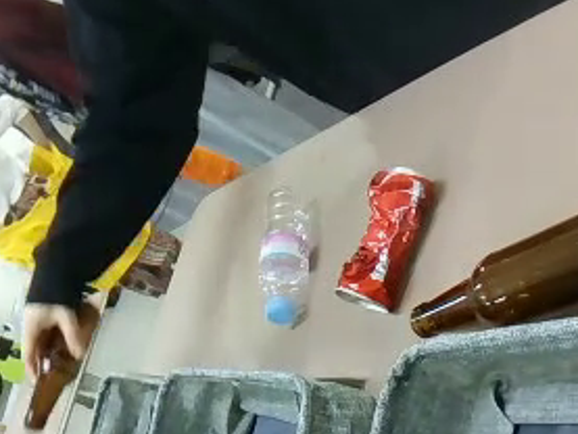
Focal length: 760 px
Camera distance of point (224,268) (millimeters)? 1076 mm
How much greater is the camera distance to point (142,293) than to point (410,218) (millimeters)? 2083 mm
Estimate how far from the lens point (443,186) is. In millimeters, please. 668 mm
Compute the norm of the vector from point (443,186) to point (410,218). In millimeters, please. 47 mm
Compare the depth of point (372,395) and point (224,299). Which is farther? point (224,299)
Estimate how far from the lens point (153,268) is. In millimeters, please. 2656 mm
Estimate the distance that separates point (224,299) and point (142,293). In millimeters, please. 1775 mm
How much is the distance from point (224,268) to point (372,395) (millimeters)? 482 mm
